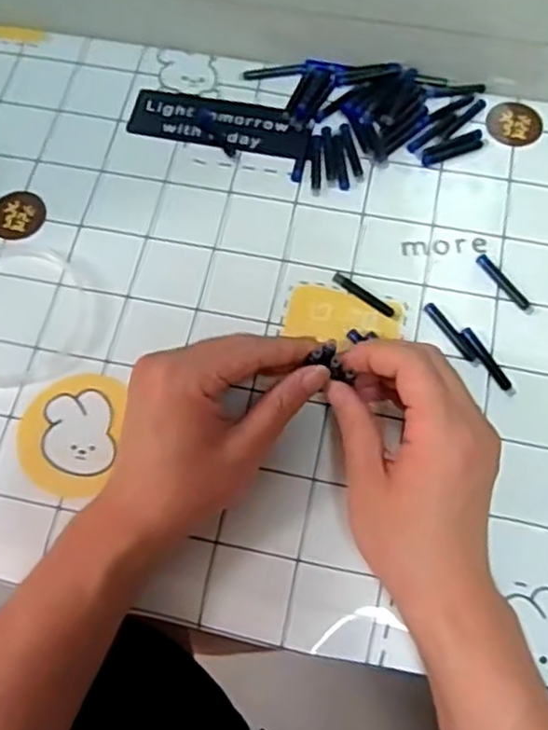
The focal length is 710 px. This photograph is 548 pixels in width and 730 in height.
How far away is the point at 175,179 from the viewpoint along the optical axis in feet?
1.709

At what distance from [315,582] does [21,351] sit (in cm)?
24.0

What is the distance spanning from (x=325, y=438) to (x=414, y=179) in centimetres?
20.7

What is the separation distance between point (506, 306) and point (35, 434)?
31.3cm

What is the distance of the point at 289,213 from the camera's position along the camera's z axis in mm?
511

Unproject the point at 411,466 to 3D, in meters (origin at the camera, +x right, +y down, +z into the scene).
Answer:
(0.068, 0.051, 0.353)

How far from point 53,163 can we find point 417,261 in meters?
0.276

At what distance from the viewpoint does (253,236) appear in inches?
19.72

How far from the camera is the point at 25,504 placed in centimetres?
42.0

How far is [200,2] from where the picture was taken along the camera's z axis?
551mm

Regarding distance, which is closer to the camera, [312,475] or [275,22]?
[312,475]

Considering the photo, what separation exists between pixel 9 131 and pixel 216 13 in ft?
0.594

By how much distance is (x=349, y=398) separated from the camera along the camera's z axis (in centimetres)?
39.6

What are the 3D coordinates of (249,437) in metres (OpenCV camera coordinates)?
(-0.013, 0.039, 0.374)

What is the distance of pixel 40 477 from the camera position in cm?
42.8

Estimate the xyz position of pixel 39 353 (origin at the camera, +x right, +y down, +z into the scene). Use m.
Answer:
(-0.153, -0.006, 0.462)

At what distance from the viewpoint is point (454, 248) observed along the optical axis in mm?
498

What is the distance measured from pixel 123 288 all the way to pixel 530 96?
34.0 cm

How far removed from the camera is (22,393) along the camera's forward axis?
451mm
